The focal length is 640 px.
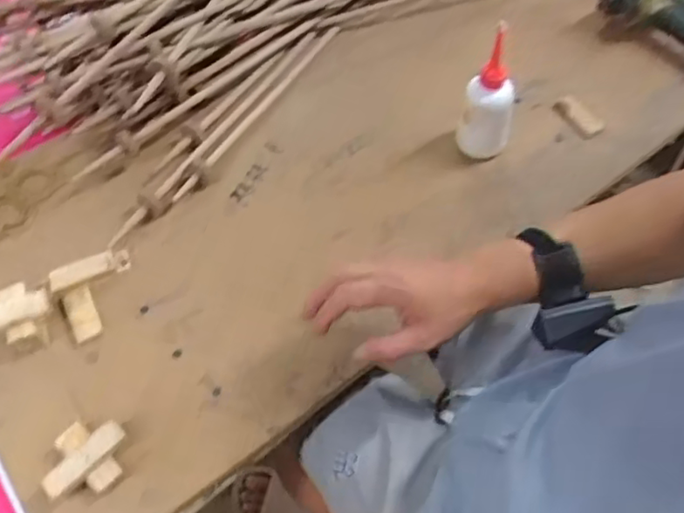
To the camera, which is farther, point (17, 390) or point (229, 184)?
point (229, 184)

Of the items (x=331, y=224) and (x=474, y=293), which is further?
(x=331, y=224)

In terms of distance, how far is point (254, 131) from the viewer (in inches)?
31.51

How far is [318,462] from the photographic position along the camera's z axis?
2.266ft

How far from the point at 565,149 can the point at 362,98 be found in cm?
26.1

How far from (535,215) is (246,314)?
341 millimetres

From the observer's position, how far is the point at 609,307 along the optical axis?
560mm

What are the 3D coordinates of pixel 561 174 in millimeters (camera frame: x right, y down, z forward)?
(259, -96, 759)

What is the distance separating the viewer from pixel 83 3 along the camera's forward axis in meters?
0.85

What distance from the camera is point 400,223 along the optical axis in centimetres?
73.2

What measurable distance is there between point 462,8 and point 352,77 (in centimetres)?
18.8

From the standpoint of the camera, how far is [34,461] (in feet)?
2.00

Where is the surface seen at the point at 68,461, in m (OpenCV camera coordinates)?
(-0.244, 0.183, 0.573)

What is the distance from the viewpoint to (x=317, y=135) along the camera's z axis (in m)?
0.81

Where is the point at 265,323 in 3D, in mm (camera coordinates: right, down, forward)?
(-80, 70, 671)

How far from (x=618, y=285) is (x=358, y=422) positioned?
30.0 cm

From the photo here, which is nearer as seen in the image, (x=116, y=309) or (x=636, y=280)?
(x=636, y=280)

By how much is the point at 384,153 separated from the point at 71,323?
408 mm

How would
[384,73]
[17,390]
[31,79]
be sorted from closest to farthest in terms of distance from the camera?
[17,390] → [31,79] → [384,73]

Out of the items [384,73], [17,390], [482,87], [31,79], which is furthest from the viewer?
[384,73]

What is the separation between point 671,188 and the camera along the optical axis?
528mm

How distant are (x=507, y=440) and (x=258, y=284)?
310 mm

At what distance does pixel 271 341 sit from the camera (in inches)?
25.97
